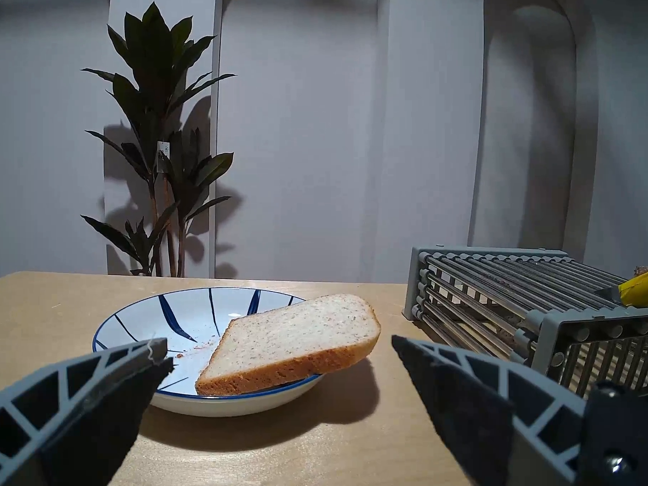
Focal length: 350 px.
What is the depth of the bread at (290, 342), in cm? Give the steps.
True size ≈ 13.2 cm
Opposite edges: (207, 364), (377, 320)
Size in pixels = √((377 - 207)² + (364 - 320)²) = 176 px
Depth = focal length · true size / size in pixels = 350 · 13.2 / 176 = 26.2 cm
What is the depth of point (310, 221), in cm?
182.5
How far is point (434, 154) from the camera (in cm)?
160.8
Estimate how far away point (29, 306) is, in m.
0.39
